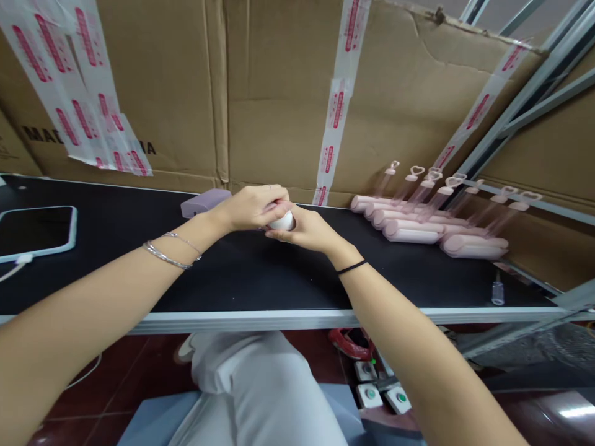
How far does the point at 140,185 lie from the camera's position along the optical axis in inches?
19.18

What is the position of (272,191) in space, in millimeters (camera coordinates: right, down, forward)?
(-31, -52, 249)

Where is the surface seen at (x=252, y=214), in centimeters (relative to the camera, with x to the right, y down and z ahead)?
(-5.3, -1.3, 23.8)

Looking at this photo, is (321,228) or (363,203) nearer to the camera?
(321,228)

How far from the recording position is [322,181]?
51.8 cm

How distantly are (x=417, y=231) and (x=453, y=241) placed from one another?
81 millimetres

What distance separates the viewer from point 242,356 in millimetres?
362

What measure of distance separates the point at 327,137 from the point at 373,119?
4.29 inches

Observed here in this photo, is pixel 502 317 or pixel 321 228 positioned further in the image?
pixel 502 317

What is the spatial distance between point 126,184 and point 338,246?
539 millimetres

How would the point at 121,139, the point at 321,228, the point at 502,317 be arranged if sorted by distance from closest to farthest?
the point at 321,228
the point at 502,317
the point at 121,139

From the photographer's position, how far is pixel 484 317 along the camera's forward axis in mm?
311

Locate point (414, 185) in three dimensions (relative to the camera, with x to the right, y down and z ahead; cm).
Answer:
(28.5, -12.0, 46.6)

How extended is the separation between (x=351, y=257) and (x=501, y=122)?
0.57 meters

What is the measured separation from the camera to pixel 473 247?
0.39 metres

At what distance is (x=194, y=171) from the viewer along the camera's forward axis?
0.48 m

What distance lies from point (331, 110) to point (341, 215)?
0.31m

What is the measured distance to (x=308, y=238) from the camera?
10.09 inches

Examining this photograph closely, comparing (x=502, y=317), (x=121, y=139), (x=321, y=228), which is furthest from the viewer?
(x=121, y=139)

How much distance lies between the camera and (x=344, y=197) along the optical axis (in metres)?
0.56

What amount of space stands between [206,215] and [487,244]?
53.7 centimetres

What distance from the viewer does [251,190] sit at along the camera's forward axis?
9.64 inches
